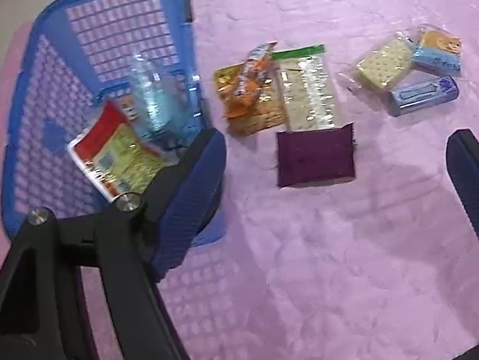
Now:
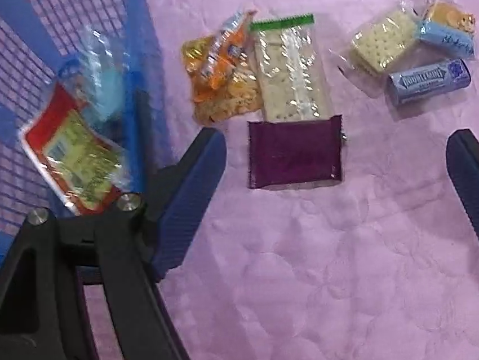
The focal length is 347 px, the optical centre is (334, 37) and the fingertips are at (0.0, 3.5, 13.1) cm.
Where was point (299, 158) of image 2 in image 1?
[318, 161]
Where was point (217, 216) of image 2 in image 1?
[250, 211]
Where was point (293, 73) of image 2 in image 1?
[310, 92]
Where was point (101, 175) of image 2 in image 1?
[148, 179]
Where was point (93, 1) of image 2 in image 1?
[134, 34]
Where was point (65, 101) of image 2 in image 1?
[114, 118]
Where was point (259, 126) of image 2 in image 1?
[284, 135]
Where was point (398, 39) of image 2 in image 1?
[396, 62]
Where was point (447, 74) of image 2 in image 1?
[438, 88]
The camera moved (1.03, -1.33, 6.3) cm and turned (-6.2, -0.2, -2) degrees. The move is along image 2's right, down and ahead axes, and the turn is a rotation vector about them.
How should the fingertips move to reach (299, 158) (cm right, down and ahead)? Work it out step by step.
Match in image 1: (318, 161)
Lens distortion: small
With the camera's turn undone = (318, 161) rotated by (6.2, 0.2, 2) degrees = (316, 119)
Shift in y = 119 - 158 = -39 px
Pixels from centre = 119 - 37 = 82 px
Depth = (focal length * move down - pixels from centre * move ahead) / shift = (347 * (-1.33) - 82 * 6.3) / (-39) = (-461.51 - 516.6) / (-39) = -978.11 / (-39) = 25.1 cm
Right of the camera ≈ -2.6 cm
Down from the camera ≈ 9.2 cm
From the fingertips = (right, down, depth) - fingertips = (-2.6, 9.2, 25.1) - (0.0, 3.5, 13.1) = (-2.6, 5.7, 12.0) cm
Is that point where the fingertips would close? no
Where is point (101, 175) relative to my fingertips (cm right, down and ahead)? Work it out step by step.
Match in image 1: (148, 179)
Lens distortion: too large to triangulate
Estimated depth ≈ 20.2 cm
Right of the camera ≈ -17.5 cm
Down from the camera ≈ 10.3 cm
From the fingertips = (right, down, depth) - fingertips = (-17.5, 10.3, 20.2) - (0.0, 3.5, 13.1) = (-17.5, 6.8, 7.1) cm
Is that point where the fingertips would close? no
